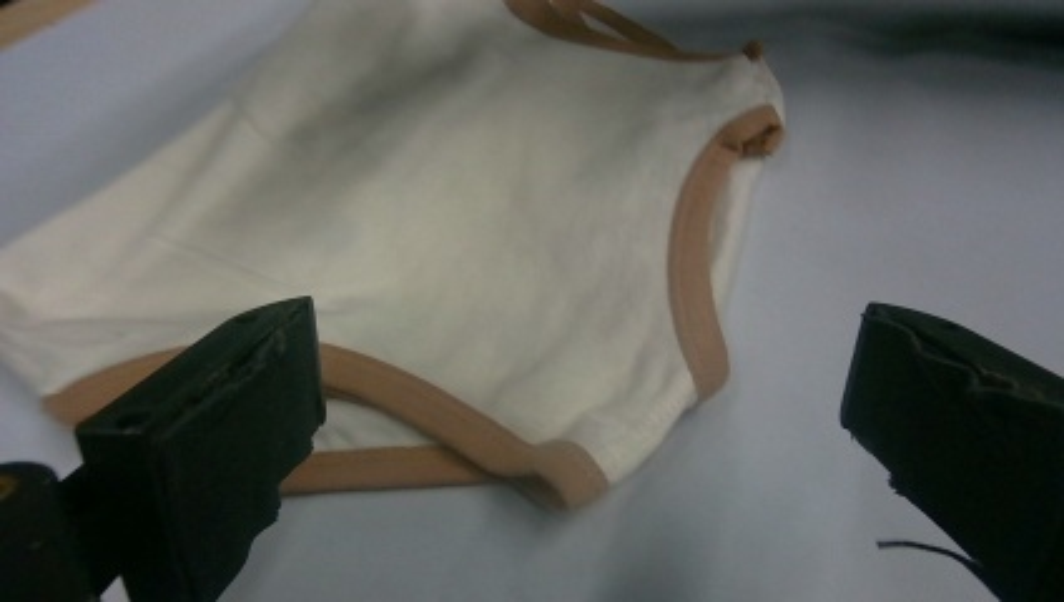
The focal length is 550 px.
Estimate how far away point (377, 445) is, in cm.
14.5
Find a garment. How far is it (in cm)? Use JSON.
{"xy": [440, 227], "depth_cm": 19.3}
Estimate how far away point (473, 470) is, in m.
0.141
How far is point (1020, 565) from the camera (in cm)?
6.3
